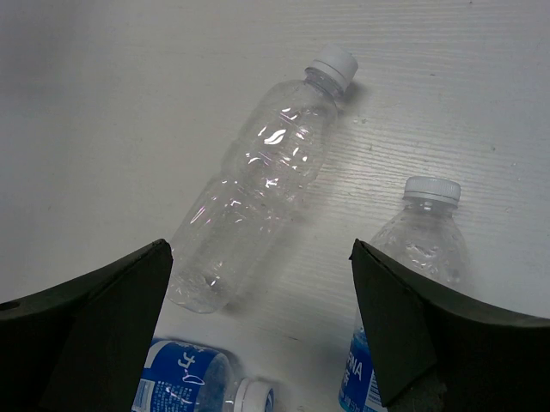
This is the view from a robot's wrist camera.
In this photo, which way must the blue label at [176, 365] travel vertically to reach the white-capped bottle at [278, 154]: up or down?

up

Right or left — which way should the gripper go to line up with the blue label?

left

Going by the photo, to move the blue label to where the white-capped bottle is, would you go right or left?

right

In terms of the image's left and right, which way does the white cap at [335, 62] go to reach the blue label?

left

Which direction in the image, down or up, should the white cap at [335, 62] be moved toward the white-capped bottle?

down

Does the gripper overshoot the white cap at [335, 62] with its fingertips when it advances 34 cm in its pointing direction?

yep

